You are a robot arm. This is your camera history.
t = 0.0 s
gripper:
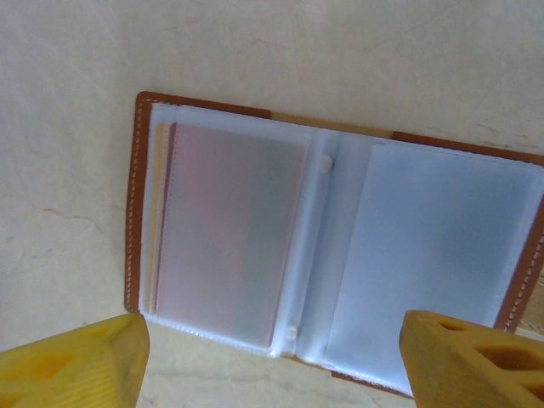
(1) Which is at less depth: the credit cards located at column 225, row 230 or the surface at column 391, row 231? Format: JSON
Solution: {"estimate": "surface at column 391, row 231"}
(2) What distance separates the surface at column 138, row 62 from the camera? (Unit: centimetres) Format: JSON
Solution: {"estimate_cm": 13.7}
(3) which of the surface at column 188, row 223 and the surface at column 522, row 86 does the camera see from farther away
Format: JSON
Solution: {"estimate": "surface at column 188, row 223"}
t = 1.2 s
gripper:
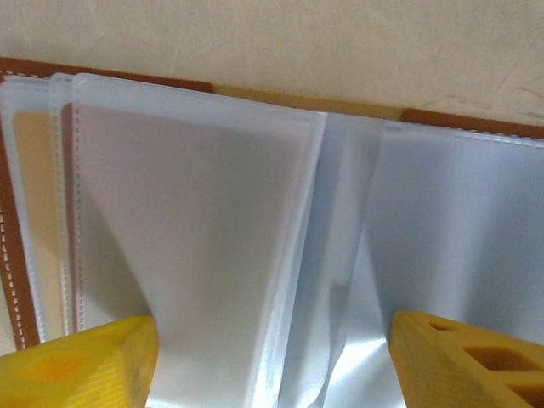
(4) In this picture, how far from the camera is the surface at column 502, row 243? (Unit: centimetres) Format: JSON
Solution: {"estimate_cm": 8.4}
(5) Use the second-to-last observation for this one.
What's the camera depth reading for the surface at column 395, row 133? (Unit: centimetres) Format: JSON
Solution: {"estimate_cm": 11.9}
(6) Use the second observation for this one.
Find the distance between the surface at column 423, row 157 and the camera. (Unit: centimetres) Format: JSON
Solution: {"estimate_cm": 8.0}
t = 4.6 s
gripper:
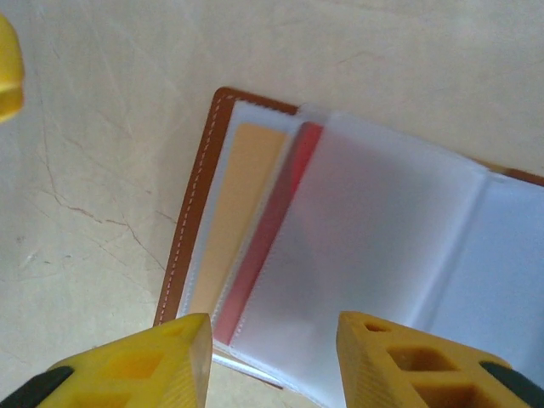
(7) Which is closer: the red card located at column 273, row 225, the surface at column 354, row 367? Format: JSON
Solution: {"estimate": "surface at column 354, row 367"}
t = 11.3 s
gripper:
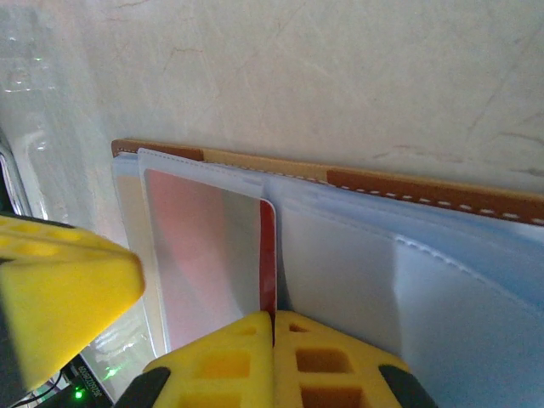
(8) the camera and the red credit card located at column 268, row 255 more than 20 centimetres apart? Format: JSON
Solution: {"estimate": false}
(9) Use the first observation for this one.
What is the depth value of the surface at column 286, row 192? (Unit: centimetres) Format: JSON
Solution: {"estimate_cm": 13.0}
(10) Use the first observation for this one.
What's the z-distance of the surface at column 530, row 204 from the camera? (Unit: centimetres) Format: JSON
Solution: {"estimate_cm": 10.3}
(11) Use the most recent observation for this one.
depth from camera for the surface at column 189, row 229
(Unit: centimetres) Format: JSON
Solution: {"estimate_cm": 11.0}
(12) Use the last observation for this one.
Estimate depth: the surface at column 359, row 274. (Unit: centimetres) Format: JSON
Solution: {"estimate_cm": 7.0}
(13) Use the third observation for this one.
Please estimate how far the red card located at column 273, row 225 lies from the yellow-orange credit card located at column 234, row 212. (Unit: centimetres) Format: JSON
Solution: {"estimate_cm": 1.6}
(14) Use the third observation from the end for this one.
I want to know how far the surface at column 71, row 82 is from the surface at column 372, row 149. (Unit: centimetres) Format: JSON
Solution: {"estimate_cm": 7.5}
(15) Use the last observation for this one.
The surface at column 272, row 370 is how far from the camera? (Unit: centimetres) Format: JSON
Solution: {"estimate_cm": 6.2}
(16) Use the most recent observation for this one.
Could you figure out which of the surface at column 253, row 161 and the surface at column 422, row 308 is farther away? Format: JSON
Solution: {"estimate": "surface at column 253, row 161"}
